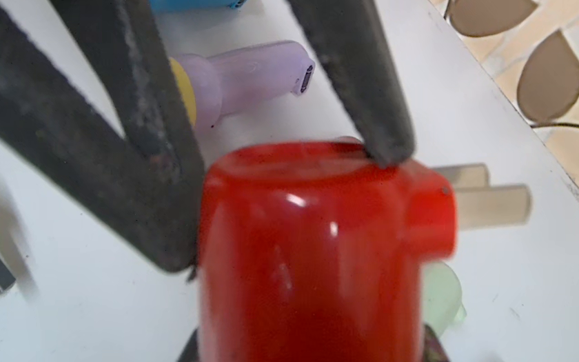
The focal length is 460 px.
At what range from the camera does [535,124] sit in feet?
1.754

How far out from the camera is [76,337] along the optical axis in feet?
0.718

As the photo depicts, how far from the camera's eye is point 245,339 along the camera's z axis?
0.069 meters

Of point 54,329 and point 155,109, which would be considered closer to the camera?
point 155,109

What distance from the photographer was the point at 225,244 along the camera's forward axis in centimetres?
6.9

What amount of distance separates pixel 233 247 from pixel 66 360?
0.588 feet

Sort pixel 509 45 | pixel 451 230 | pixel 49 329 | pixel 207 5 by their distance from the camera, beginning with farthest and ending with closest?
pixel 509 45 → pixel 207 5 → pixel 49 329 → pixel 451 230

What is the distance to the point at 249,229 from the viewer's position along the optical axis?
6.6 cm

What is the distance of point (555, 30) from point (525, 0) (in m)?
0.046

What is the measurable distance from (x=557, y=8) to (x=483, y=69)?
0.098m

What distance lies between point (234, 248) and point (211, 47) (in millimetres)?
287

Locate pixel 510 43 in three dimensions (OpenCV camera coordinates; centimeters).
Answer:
(26.1, -15.3, 51.8)

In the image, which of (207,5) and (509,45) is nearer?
(207,5)

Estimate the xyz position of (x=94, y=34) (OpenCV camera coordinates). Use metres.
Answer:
(-0.039, -0.028, 0.091)

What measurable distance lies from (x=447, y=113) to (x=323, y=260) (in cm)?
41.4

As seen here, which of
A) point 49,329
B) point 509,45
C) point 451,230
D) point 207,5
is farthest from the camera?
point 509,45

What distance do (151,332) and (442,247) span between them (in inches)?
7.58

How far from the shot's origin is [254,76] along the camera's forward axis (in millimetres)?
303

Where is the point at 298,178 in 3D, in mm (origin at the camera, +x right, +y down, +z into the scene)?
(1, -1, 67)

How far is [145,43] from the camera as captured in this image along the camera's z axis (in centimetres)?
9.1

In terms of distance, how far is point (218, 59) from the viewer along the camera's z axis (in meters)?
0.289

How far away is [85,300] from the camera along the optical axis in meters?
0.226

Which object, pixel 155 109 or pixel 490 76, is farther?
pixel 490 76
